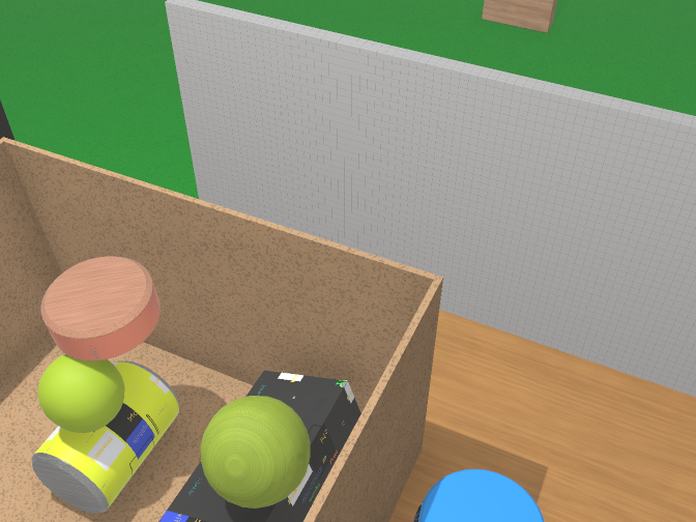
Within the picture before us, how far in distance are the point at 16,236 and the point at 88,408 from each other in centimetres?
21.4

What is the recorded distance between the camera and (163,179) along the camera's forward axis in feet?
7.754

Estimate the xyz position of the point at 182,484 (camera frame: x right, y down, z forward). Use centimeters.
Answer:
(-14.2, 19.3, 65.9)

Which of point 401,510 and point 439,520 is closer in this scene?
point 439,520

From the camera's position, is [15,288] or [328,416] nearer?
[328,416]

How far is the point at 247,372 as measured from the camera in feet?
2.374

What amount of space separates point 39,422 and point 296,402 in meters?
0.260

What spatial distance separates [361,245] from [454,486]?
53.5cm

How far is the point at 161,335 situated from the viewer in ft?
2.455

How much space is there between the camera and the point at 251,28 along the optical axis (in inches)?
34.23

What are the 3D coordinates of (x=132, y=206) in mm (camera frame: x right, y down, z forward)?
(-178, -45, 632)

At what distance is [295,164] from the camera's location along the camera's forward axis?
97.7 centimetres

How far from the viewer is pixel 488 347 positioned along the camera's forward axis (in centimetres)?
77.3

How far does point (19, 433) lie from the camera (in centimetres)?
69.6

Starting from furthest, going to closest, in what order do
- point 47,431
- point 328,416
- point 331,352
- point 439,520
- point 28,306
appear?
point 28,306
point 47,431
point 331,352
point 328,416
point 439,520

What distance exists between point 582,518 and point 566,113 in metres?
0.383

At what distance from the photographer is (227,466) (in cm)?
50.1
